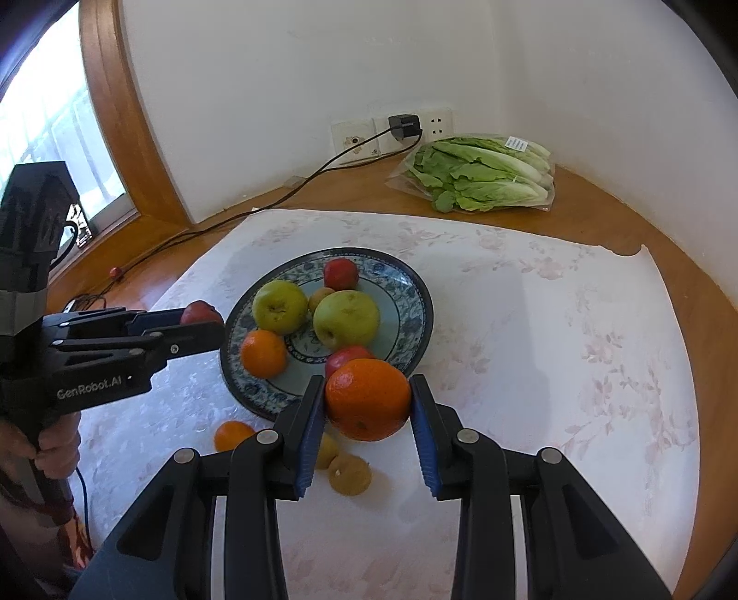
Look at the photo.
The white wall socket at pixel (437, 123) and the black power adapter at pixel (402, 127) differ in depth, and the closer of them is the black power adapter.
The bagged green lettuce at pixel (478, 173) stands 2.9in high.
